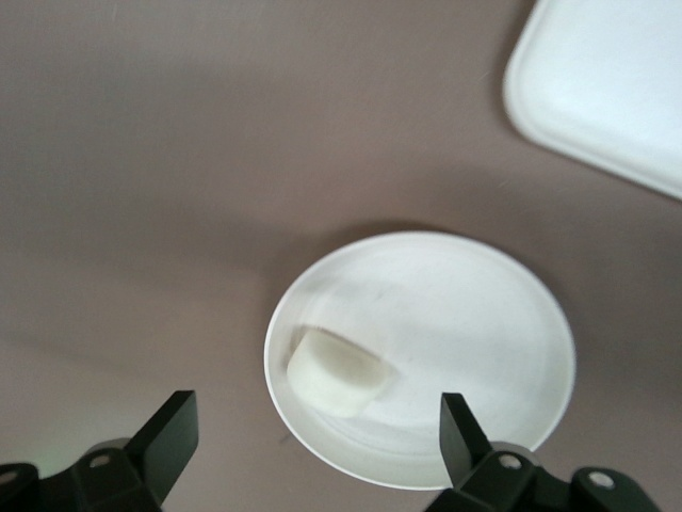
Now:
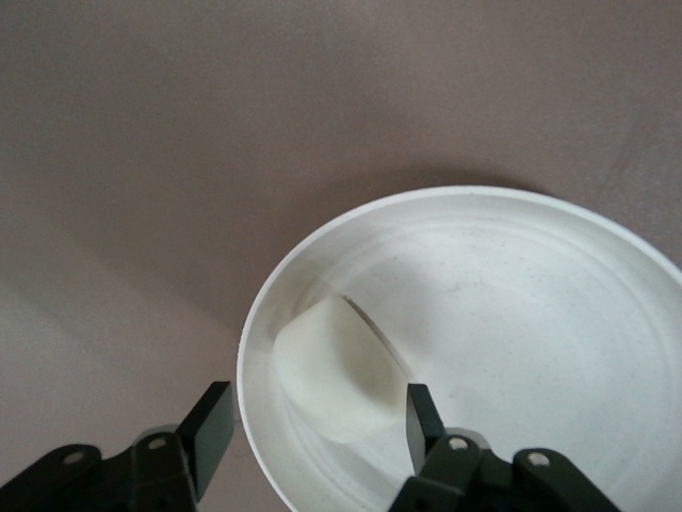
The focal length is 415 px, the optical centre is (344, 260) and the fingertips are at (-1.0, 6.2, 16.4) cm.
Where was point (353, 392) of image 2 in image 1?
[342, 385]
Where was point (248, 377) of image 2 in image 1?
[281, 401]
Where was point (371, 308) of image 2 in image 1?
[337, 327]
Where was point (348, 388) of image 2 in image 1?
[339, 384]
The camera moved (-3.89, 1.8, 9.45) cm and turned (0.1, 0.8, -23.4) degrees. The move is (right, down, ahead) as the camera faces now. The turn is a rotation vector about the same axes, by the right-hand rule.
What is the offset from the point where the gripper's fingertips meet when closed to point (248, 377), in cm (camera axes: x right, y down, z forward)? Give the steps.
Match in image 1: (281, 401)
Lens distortion: small
Without the rotation = (281, 401) rotated by (-0.1, -0.8, 23.4) degrees = (224, 364)
Shift in x = 224 - 248 = -24 px
Pixels from centre = 224 - 344 = -120 px
Depth = (focal length × move right - pixels from centre × move ahead) / shift = (415 × (-3.89) - (-120) × 9.45) / (-24) = (-1614.35 - (-1134)) / (-24) = -480.35 / (-24) = 20.0 cm
Right of the camera = (x - centre x) × depth / focal length = (248 - 344) × 20.0 / 415 = -4.6 cm
Down from the camera = (y - centre y) × depth / focal length = (377 - 260) × 20.0 / 415 = 5.6 cm
From the fingertips = (right, down, depth) - fingertips = (-4.6, 5.6, 20.0) - (-1.0, 6.2, 16.4) = (-3.6, -0.6, 3.6) cm
Would the fingertips close on that exact spot? no
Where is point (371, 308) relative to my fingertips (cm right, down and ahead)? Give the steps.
Match in image 1: (337, 327)
Lens distortion: small
Without the rotation = (337, 327) rotated by (-0.1, -0.8, 23.4) degrees = (305, 318)
Shift in x = 305 - 371 = -66 px
Pixels from centre = 305 - 344 = -39 px
Depth = (focal length × move right - pixels from centre × move ahead) / shift = (415 × (-3.89) - (-39) × 9.45) / (-66) = (-1614.35 - (-368.55)) / (-66) = -1245.8 / (-66) = 18.9 cm
Right of the camera = (x - centre x) × depth / focal length = (371 - 344) × 18.9 / 415 = 1.2 cm
Down from the camera = (y - centre y) × depth / focal length = (308 - 260) × 18.9 / 415 = 2.2 cm
From the fingertips = (right, down, depth) - fingertips = (1.2, 2.2, 18.9) - (-1.0, 6.2, 16.4) = (2.2, -4.0, 2.5) cm
Would the fingertips close on that exact spot? no
